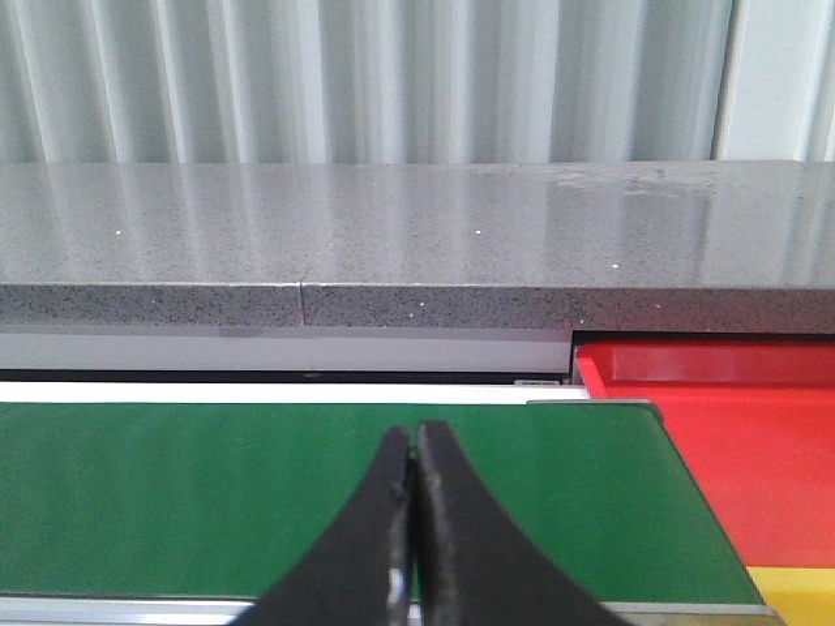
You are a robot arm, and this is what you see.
Side of the green conveyor belt with respect to the end effector: left or right? Reply in plain English.
The green conveyor belt lies to the gripper's left.

From the fingertips, how far forward (along the gripper axis) is the green conveyor belt? Reply in plain English.
The forward distance from the fingertips along the approach axis to the green conveyor belt is 162 mm.

